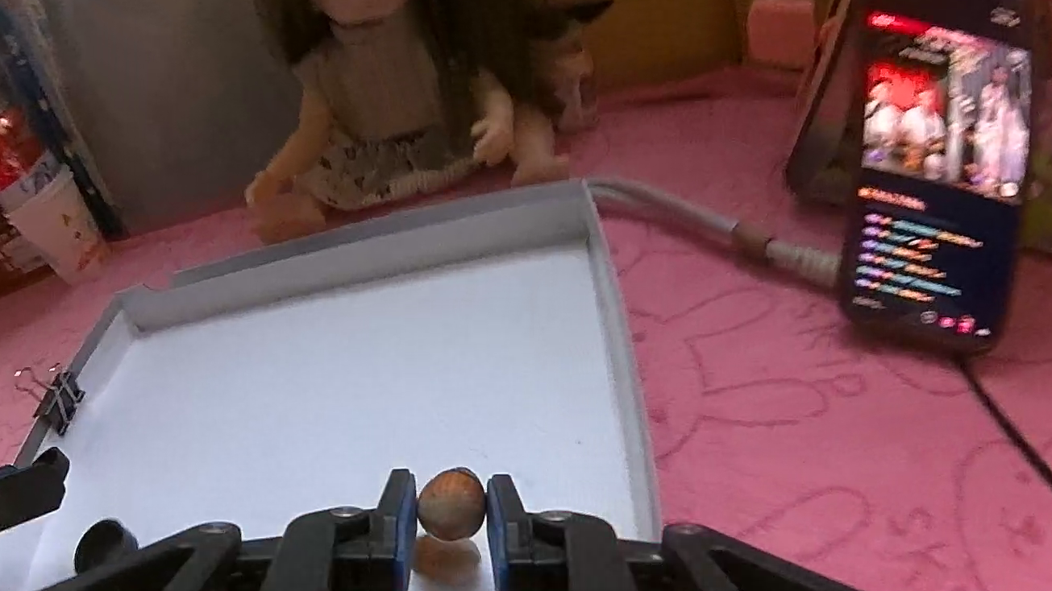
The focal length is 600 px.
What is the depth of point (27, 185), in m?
0.416
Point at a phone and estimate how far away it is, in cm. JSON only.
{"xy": [937, 102], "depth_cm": 15.8}
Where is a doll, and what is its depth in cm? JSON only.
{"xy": [405, 22], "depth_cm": 33.2}
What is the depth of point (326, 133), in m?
0.399
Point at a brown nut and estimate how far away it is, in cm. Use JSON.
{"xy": [449, 510], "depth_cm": 12.9}
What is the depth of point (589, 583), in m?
0.074
